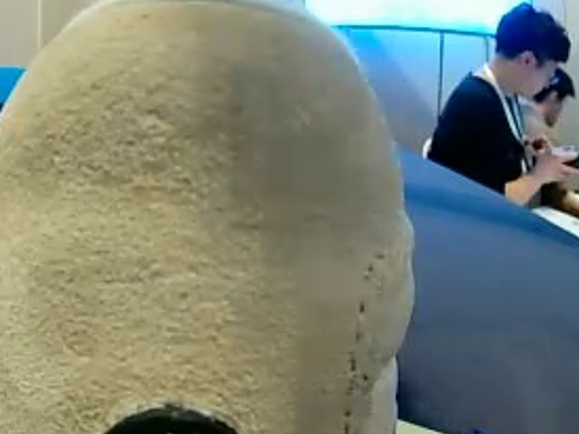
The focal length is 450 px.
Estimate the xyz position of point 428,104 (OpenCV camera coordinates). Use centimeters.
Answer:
(72.9, -57.1, 216.7)

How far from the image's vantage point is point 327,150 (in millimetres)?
64

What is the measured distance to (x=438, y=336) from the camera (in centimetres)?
21.8

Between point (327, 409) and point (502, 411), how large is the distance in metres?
0.140

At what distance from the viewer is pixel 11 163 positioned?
0.053 m

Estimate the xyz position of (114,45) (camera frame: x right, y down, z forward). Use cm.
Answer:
(-2.3, -2.4, 5.4)

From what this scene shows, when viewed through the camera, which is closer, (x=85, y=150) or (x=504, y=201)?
(x=85, y=150)

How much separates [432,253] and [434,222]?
99 mm

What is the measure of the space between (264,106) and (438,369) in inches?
6.66

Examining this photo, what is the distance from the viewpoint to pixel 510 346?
8.29 inches

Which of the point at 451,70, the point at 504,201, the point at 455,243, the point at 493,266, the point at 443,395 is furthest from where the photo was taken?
the point at 451,70

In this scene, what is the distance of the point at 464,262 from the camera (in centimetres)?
32.6

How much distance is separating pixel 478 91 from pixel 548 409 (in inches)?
49.08

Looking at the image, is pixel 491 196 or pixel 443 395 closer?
pixel 443 395

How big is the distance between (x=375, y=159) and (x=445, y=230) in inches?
14.19

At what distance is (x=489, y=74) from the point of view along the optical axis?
1247mm

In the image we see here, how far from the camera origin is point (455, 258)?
33.1cm

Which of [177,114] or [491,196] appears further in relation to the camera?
[491,196]

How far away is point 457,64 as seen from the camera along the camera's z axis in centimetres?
207.8

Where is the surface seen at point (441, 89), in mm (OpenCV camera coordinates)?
(798, -645, 2136)

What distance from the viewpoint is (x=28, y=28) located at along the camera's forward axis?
2.256 meters

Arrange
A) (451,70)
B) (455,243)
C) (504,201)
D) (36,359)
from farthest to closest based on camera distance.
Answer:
1. (451,70)
2. (504,201)
3. (455,243)
4. (36,359)

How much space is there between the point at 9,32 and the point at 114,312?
9.506 feet
